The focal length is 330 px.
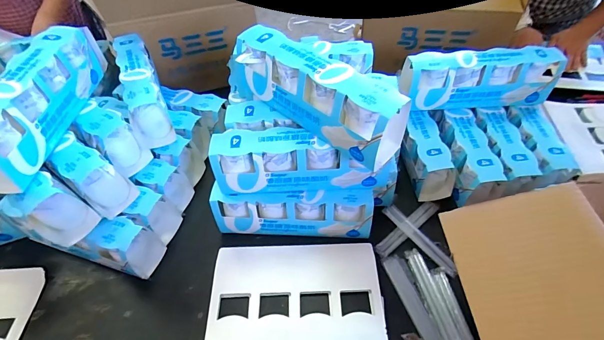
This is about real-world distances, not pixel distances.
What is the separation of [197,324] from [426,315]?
35.4 cm

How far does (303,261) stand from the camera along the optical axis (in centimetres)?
55.0

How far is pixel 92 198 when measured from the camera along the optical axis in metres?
0.490

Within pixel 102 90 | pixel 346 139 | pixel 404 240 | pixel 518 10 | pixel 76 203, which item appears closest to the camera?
pixel 346 139

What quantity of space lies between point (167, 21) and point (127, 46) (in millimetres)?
105

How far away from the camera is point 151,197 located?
1.800 feet

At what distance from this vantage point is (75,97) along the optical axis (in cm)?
52.4

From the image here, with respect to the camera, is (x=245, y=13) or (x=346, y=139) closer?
(x=346, y=139)

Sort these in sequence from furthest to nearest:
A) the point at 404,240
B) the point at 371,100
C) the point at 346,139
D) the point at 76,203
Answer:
the point at 404,240 > the point at 76,203 > the point at 346,139 > the point at 371,100

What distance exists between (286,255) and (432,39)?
0.556 m

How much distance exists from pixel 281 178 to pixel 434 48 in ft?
1.590

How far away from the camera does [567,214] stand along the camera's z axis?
37.1cm

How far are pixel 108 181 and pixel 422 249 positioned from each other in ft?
1.712

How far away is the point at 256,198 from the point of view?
1.771 ft

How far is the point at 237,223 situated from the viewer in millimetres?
575

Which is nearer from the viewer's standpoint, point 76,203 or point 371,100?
point 371,100

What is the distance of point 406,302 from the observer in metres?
0.512

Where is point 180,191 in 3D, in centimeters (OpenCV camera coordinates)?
(-23.9, 4.2, 64.2)

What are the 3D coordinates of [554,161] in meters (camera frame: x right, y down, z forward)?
(0.426, -0.015, 0.550)

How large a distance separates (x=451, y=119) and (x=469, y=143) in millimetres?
67

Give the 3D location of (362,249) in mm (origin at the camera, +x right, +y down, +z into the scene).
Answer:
(104, 136, 560)

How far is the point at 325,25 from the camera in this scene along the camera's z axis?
8.097 feet

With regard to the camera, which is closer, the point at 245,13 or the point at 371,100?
the point at 371,100
